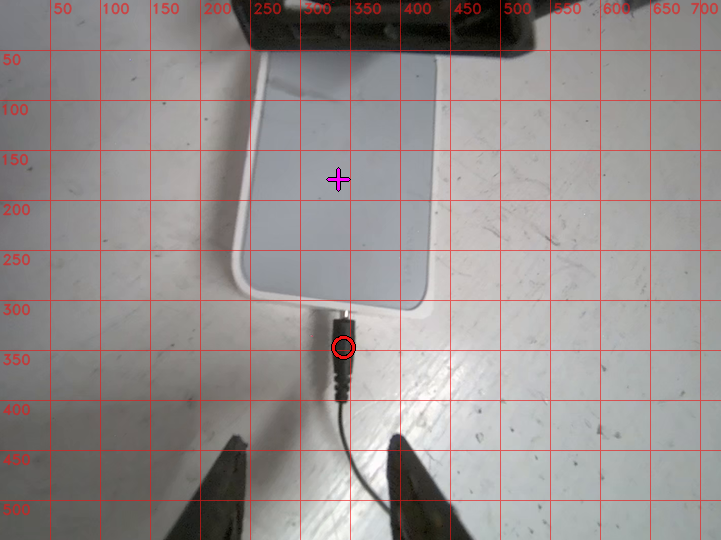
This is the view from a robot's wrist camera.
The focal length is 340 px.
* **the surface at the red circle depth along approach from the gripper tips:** 0.034 m.
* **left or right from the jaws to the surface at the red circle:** Right.
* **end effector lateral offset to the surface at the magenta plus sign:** 0.010 m right.
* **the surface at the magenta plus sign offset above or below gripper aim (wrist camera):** 0.056 m up.
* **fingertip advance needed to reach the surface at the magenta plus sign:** 0.055 m.
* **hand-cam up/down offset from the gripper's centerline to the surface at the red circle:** 0.006 m up.
